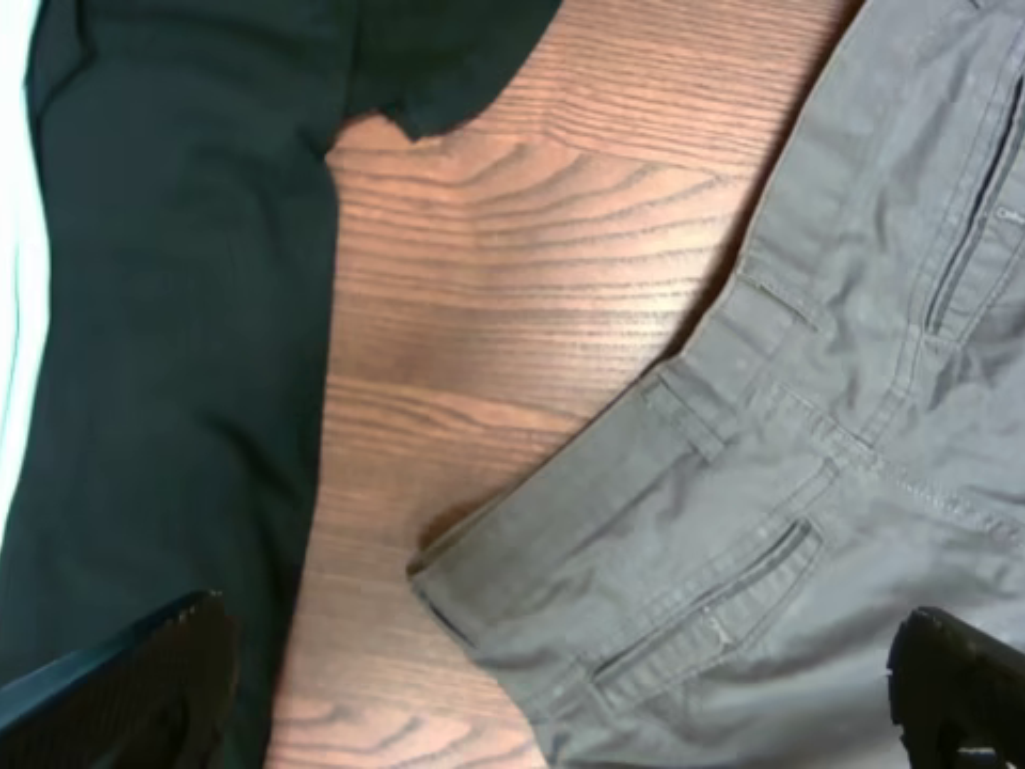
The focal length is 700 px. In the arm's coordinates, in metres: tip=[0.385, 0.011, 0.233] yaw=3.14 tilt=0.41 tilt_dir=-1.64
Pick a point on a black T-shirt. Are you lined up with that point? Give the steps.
Black T-shirt: at (197, 92)
Where the gripper would land: (551, 434)
Offset right in the image ≈ -0.149 m
Offset up in the image ≈ 0.146 m
Image right, in the arm's axes = (cos(yaw), sin(yaw)) = (cos(3.14), sin(3.14)) = (-1.000, 0.002)
Image up, in the arm's axes = (-sin(yaw), cos(yaw)) = (-0.002, -1.000)
Move = offset right * image right + offset up * image up = -0.149 * (-1.000, 0.002) + 0.146 * (-0.002, -1.000) = (0.149, -0.146) m
Target = tip + move = (0.385, 0.011) + (0.149, -0.146) = (0.534, -0.135) m
Distance to move = sqrt(0.149^2 + (-0.146)^2) = 0.209 m
Lined up (within 0.02 m)? 0.209 >= 0.02, so no
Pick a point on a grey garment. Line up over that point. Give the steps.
Grey garment: at (938, 430)
Where the gripper would land: (551, 434)
Offset right in the image ≈ 0.189 m
Offset up in the image ≈ 0.004 m
Image right, in the arm's axes = (cos(yaw), sin(yaw)) = (cos(3.14), sin(3.14)) = (-1.000, 0.002)
Image up, in the arm's axes = (-sin(yaw), cos(yaw)) = (-0.002, -1.000)
Move = offset right * image right + offset up * image up = 0.189 * (-1.000, 0.002) + 0.004 * (-0.002, -1.000) = (-0.189, -0.004) m
Target = tip + move = (0.385, 0.011) + (-0.189, -0.004) = (0.196, 0.007) m
Distance to move = sqrt((-0.189)^2 + (-0.004)^2) = 0.189 m
Lined up before the move (within 0.02 m)? 0.189 >= 0.02, so no
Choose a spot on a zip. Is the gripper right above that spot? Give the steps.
Zip: at (1023, 95)
Where the gripper would land: (551, 434)
Offset right in the image ≈ 0.224 m
Offset up in the image ≈ 0.165 m
Image right, in the arm's axes = (cos(yaw), sin(yaw)) = (cos(3.14), sin(3.14)) = (-1.000, 0.002)
Image up, in the arm's axes = (-sin(yaw), cos(yaw)) = (-0.002, -1.000)
Move = offset right * image right + offset up * image up = 0.224 * (-1.000, 0.002) + 0.165 * (-0.002, -1.000) = (-0.224, -0.165) m
Target = tip + move = (0.385, 0.011) + (-0.224, -0.165) = (0.161, -0.154) m
Distance to move = sqrt((-0.224)^2 + (-0.165)^2) = 0.278 m
Lined up (within 0.02 m)? 0.278 >= 0.02, so no
